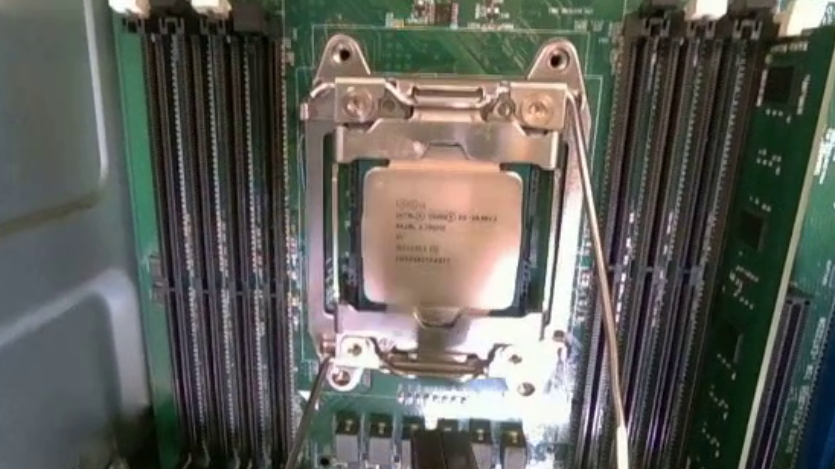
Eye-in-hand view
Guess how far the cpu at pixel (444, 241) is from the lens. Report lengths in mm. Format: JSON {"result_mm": 163}
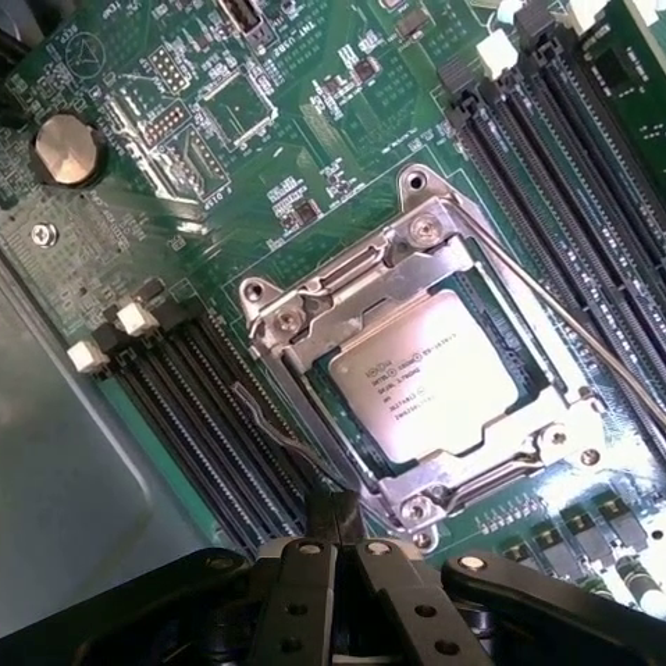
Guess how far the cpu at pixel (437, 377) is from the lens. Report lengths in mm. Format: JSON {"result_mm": 154}
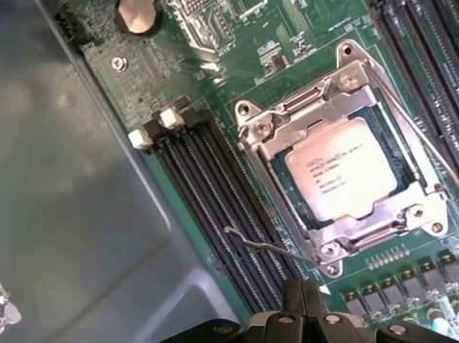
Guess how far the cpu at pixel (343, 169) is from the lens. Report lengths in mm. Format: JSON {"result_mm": 177}
